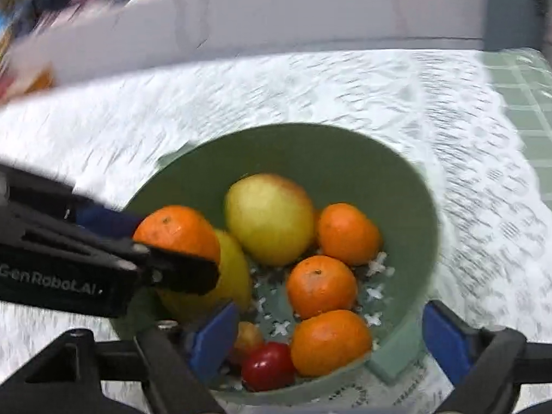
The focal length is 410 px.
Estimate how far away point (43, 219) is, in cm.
12.5
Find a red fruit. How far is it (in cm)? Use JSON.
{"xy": [266, 370], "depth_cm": 21.8}
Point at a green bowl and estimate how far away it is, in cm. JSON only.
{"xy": [336, 164], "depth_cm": 29.1}
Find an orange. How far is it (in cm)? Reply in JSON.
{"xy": [320, 284], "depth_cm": 24.7}
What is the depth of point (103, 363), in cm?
7.4
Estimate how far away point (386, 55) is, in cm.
53.3
